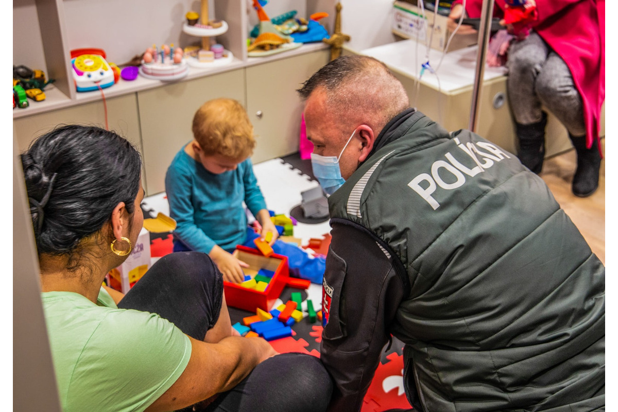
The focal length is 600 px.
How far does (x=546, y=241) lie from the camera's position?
1.17m

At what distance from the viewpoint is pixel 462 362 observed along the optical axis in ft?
3.76

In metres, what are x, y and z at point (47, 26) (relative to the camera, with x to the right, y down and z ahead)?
(-0.96, -0.66, 2.20)

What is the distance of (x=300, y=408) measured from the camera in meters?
1.30

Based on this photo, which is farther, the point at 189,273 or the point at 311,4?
the point at 311,4

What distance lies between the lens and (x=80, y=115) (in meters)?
2.25

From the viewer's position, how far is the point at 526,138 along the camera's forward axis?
276cm

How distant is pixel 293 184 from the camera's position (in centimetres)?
268

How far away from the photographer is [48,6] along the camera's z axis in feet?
7.00

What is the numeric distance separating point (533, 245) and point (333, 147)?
1.57 ft

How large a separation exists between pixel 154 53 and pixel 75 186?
1588 millimetres

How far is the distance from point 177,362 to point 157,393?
0.20ft

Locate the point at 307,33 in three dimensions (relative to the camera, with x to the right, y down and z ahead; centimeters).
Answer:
(-1, -81, 281)

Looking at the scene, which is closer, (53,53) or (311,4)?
(53,53)

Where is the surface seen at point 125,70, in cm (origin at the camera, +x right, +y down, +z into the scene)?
(-74, -54, 241)

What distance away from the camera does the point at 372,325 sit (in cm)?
121

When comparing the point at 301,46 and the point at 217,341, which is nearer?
the point at 217,341

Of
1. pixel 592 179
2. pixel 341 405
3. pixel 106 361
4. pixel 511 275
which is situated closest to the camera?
pixel 106 361

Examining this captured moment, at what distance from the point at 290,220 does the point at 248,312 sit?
0.46 meters

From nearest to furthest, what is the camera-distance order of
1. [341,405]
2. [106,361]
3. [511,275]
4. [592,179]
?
1. [106,361]
2. [511,275]
3. [341,405]
4. [592,179]

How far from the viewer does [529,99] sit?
2.66 m

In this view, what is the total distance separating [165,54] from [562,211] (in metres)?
1.77

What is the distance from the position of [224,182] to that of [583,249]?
3.83 feet
